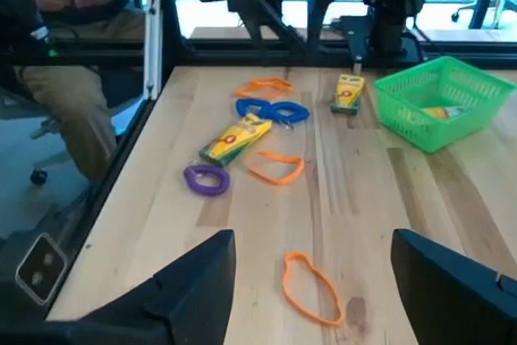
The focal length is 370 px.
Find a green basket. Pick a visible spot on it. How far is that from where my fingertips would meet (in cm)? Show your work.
Where the fingertips would meet: pixel (321, 241), depth ≈ 10.9 cm
Green basket: pixel (443, 83), depth ≈ 52.9 cm
Forward = object depth - fingertip depth = 52.9 - 10.9 = 42.0 cm
Right of the fingertips ≈ 21.7 cm
Down from the fingertips ≈ -15.7 cm
Straight-line distance = √(forward² + right² + down²) = √(42.0² + 21.7² + (-15.7)²) = 49.8 cm
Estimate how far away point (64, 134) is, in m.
1.09
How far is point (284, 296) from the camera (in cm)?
30.6
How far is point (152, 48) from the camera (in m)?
0.55
